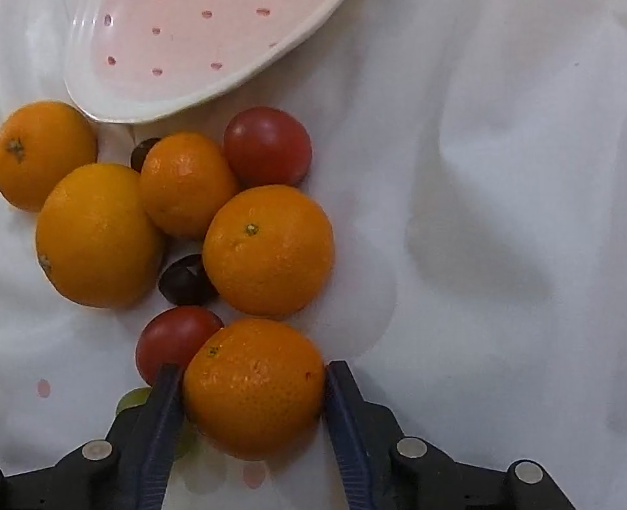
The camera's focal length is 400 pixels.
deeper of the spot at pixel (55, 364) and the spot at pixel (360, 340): the spot at pixel (55, 364)
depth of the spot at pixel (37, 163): 16 centimetres
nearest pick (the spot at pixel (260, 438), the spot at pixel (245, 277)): the spot at pixel (260, 438)
